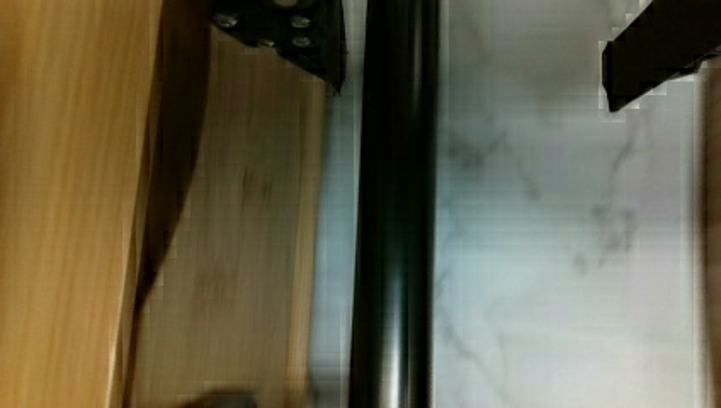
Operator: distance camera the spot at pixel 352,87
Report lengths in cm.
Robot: approx. 24.3 cm
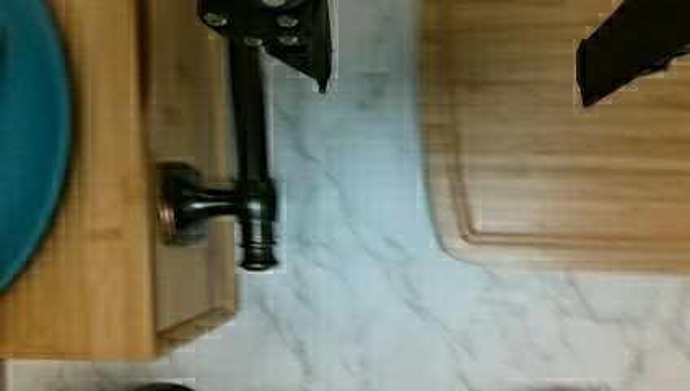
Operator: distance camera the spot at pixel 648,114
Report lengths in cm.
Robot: approx. 34.9 cm
